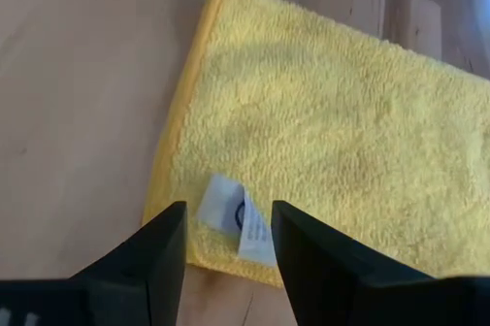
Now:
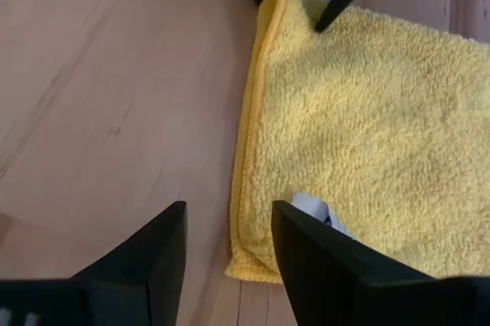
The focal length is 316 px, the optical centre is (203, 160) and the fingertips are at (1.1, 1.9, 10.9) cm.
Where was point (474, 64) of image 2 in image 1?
[411, 73]
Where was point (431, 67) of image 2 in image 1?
[369, 72]
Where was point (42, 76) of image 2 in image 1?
out of view
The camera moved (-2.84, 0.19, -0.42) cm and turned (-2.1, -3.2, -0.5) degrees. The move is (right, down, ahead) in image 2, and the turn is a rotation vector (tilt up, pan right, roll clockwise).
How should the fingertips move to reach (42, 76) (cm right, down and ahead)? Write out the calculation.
Same point in image 1: out of view, so can't triangulate
Estimated depth ~ 12.3 cm
Right of the camera = (x - centre x) * depth / focal length = (42 - 203) * 12.3 / 316 = -6.3 cm
Down from the camera = (y - centre y) * depth / focal length = (76 - 160) * 12.3 / 316 = -3.3 cm
From the fingertips = (right, down, depth) - fingertips = (-6.3, -3.3, 12.3) - (1.1, 1.9, 10.9) = (-7.4, -5.2, 1.4) cm
Would the fingertips close on that exact spot? no
